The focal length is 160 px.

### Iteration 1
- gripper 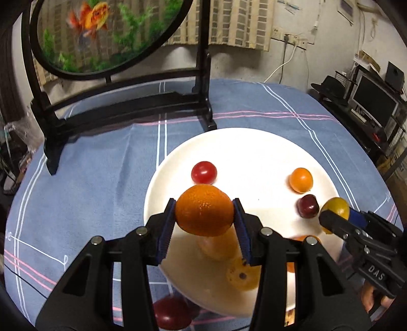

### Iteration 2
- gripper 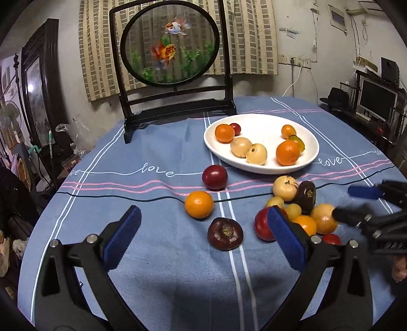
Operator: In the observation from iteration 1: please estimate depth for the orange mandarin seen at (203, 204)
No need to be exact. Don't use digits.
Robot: four inches
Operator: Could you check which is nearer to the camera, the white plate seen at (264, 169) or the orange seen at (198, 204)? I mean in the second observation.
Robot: the orange
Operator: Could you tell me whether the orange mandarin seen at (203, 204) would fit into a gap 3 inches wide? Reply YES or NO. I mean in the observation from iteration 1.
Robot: YES
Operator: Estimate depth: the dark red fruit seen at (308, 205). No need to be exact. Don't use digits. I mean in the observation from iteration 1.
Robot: six inches
